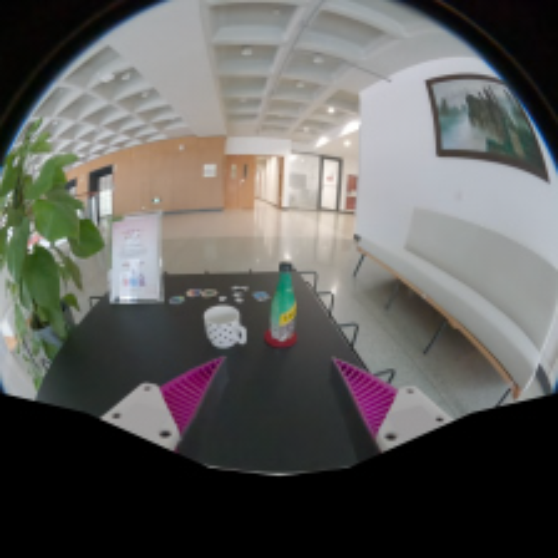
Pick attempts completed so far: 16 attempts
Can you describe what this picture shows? A gripper with magenta fingers faces a black table holding a patterned mug, a green bottle, a sign and some small flat items, in a bright lobby with a plant and a long padded bench.
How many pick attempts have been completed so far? 16 attempts
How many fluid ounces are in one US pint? 16 fluid ounces
Along the viewing direction, how far away is the small white patterned cup at pixel (225, 327), in metres? No need to be exact. 0.5 meters.
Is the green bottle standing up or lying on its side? The bottle is standing upright.
The dark table at pixel (150, 362) is how far from the camera, in metres? No need to be exact. 0.4 meters.
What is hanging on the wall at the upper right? It is a framed picture of a landscape.
How far away does the white bench at pixel (462, 300) sit from the point where this was shot, in metres? No need to be exact. 0.8 meters.
